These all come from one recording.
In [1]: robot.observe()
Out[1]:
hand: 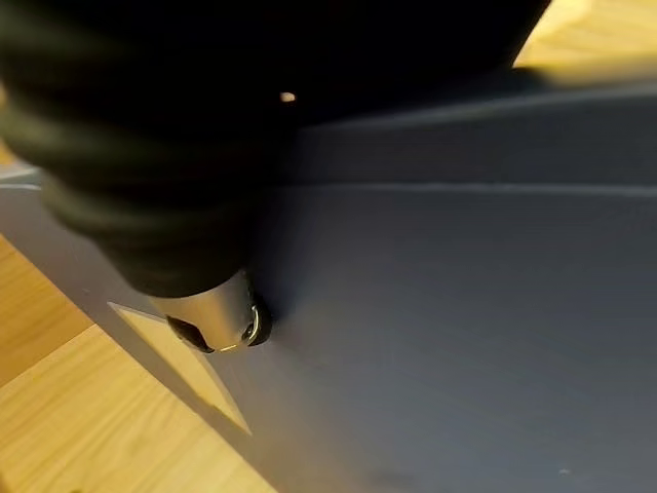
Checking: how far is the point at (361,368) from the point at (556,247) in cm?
Around 7.9 centimetres

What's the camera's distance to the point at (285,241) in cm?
Around 10.4 centimetres

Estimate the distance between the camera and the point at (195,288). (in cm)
Around 9.1 centimetres

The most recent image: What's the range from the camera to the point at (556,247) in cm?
Around 6.4 centimetres

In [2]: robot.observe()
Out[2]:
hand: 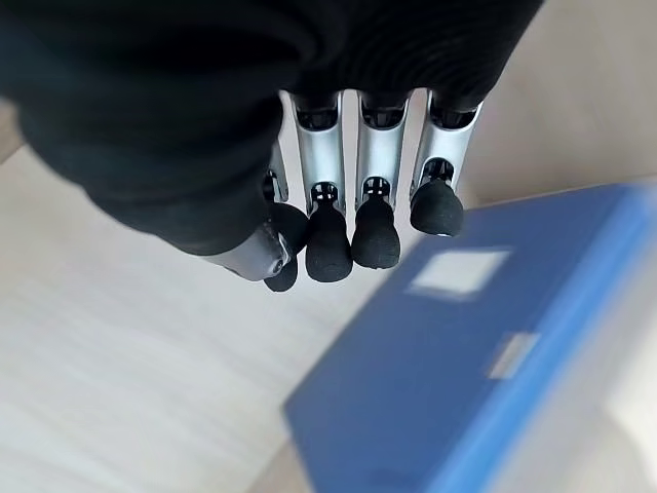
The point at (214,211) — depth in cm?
Around 6.6 centimetres

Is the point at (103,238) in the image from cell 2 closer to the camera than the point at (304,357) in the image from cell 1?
Nope

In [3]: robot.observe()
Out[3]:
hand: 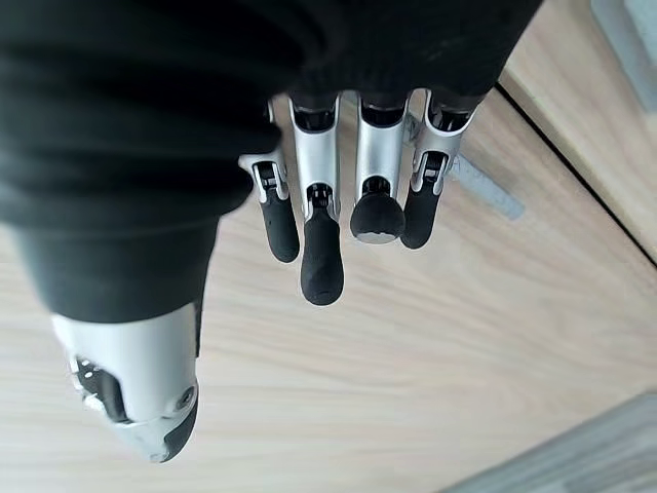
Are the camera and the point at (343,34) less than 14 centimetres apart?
Yep

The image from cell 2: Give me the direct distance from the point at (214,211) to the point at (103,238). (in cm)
Around 31.7 centimetres

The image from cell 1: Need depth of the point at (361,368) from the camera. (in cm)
Around 12.3 centimetres

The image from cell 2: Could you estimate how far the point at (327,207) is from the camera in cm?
Around 12.7 centimetres

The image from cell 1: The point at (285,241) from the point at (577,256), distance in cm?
Around 7.2 centimetres

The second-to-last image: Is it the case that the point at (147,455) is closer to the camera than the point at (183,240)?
Nope

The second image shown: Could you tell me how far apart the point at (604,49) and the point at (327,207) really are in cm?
Around 27.9 centimetres

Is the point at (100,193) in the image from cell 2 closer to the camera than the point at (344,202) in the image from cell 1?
Yep

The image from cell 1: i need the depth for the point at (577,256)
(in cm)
Around 6.3 centimetres

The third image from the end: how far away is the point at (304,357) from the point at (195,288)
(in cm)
Around 6.2 centimetres

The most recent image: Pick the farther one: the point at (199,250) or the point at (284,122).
The point at (284,122)

